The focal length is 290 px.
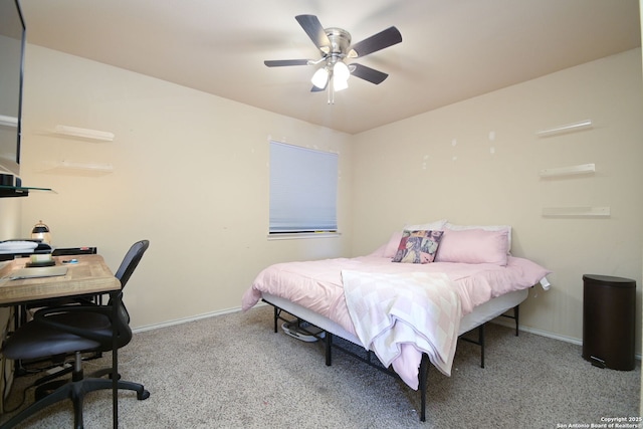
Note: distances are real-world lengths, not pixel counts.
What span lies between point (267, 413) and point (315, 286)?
77 centimetres

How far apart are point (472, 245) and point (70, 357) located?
11.6 ft

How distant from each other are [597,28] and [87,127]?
13.4 feet

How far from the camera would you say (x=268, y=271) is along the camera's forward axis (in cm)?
252

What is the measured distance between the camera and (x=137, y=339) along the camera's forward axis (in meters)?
2.56

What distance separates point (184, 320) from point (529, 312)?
347 cm

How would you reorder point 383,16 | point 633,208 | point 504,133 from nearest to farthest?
1. point 383,16
2. point 633,208
3. point 504,133

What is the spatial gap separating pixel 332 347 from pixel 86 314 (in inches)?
62.4

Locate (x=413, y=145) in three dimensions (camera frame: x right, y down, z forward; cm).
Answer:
(120, -91, 376)

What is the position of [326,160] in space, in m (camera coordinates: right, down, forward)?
(0.07, -0.81, 4.28)

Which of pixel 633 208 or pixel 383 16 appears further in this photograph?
pixel 633 208

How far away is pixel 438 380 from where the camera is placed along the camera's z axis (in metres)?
1.92

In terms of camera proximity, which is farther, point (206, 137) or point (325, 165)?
point (325, 165)

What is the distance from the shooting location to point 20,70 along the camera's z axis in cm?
146

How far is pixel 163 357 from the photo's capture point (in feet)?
7.32

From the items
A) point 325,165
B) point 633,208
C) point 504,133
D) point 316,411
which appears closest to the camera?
point 316,411

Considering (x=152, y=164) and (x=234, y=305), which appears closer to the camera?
(x=152, y=164)

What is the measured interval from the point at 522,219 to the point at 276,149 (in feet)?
9.43

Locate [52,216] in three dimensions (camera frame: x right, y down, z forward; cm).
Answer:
(-223, 2, 238)

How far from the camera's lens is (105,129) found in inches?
102

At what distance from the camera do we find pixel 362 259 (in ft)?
10.3

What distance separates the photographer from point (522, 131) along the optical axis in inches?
112

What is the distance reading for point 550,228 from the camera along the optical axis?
2684 mm
